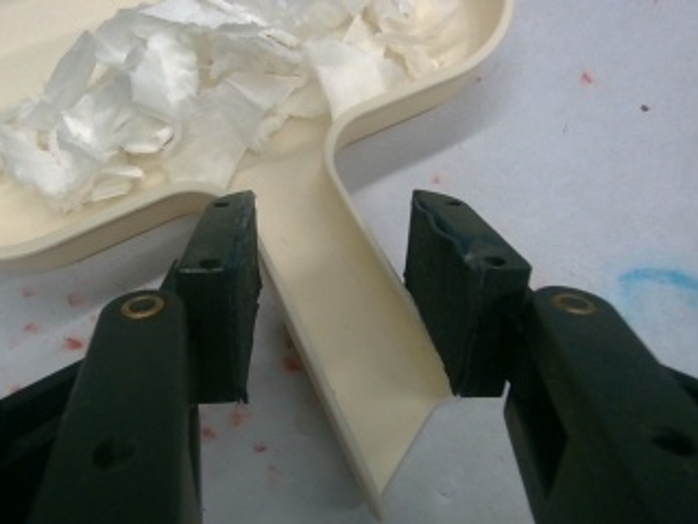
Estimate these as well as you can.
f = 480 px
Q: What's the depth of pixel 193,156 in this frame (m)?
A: around 0.121 metres
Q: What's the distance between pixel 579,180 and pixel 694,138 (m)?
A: around 0.040 metres
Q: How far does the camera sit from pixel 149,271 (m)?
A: around 0.120 metres
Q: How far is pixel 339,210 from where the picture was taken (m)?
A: around 0.121 metres
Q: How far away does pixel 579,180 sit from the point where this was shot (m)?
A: around 0.142 metres
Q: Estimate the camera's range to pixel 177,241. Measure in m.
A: around 0.119 metres
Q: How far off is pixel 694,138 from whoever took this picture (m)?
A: around 0.149 metres
